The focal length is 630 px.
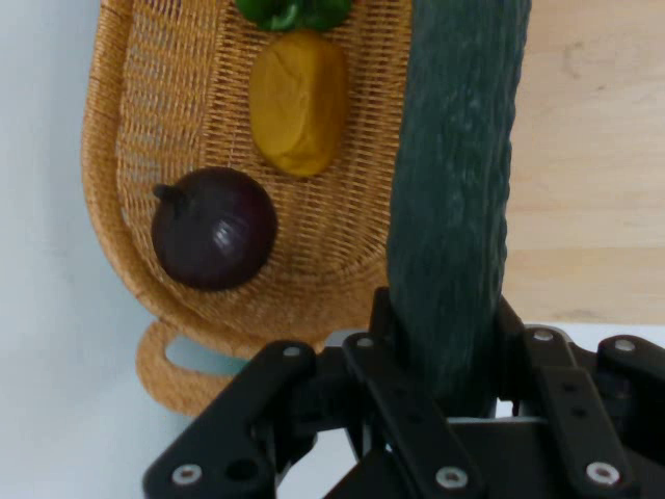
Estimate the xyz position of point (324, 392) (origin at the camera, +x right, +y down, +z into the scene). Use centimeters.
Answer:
(-0.2, 3.3, 14.3)

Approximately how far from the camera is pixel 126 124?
1.409 ft

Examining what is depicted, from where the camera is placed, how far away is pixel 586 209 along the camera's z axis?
376 mm

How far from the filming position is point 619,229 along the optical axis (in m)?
0.370

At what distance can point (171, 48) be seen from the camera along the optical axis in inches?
17.42

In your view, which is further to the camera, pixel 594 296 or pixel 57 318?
pixel 57 318

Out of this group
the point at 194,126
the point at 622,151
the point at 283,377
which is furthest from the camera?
the point at 194,126

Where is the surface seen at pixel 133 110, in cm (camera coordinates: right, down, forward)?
(-13.7, -9.5, 43.3)

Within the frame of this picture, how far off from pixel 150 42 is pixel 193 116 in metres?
0.057

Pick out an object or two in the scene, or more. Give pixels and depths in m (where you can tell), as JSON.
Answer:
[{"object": "purple onion", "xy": [213, 229], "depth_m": 0.378}, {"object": "cucumber", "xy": [457, 187], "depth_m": 0.153}, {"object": "basket", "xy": [144, 125], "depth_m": 0.439}, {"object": "green pepper", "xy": [291, 11]}, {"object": "yellow vegetable", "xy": [300, 103], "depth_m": 0.377}]

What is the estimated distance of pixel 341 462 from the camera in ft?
1.364

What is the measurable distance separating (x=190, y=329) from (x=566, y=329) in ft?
0.745

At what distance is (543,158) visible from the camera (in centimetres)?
38.4

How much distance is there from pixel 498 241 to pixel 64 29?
461 millimetres

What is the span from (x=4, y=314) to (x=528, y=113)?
0.426 meters

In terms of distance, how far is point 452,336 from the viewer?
0.158 m

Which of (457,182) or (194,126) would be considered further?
(194,126)

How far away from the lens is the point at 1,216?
0.515m
